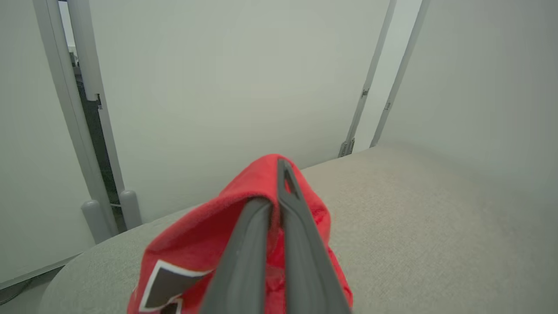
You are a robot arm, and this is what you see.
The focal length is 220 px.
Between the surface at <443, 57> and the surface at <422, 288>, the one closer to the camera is the surface at <422, 288>.
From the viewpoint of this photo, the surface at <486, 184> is sixty-two centimetres away.
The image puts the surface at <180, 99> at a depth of fifty-four centimetres.
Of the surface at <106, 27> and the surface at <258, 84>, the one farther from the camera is the surface at <258, 84>.
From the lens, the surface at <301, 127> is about ninety centimetres away.
